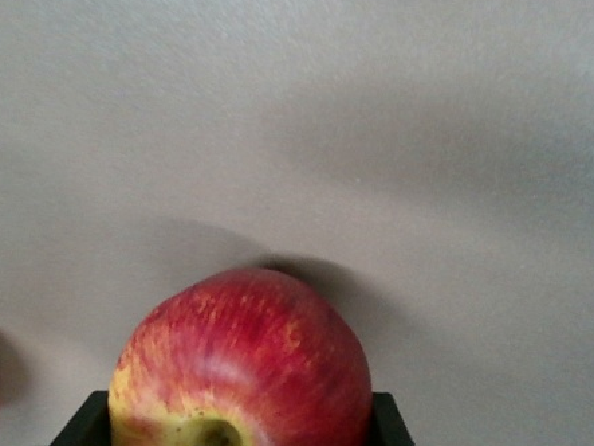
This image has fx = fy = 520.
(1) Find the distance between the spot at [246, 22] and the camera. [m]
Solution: The depth is 0.158 metres.
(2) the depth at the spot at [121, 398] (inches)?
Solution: The camera is 5.1 inches from the spot at [121, 398].
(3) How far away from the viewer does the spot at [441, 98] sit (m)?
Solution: About 0.154 metres.
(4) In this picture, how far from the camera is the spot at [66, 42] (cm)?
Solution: The spot at [66, 42] sits about 16.9 centimetres away.
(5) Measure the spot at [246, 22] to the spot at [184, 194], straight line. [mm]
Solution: Just about 59 millimetres.
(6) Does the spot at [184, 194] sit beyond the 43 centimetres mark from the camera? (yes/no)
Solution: No.
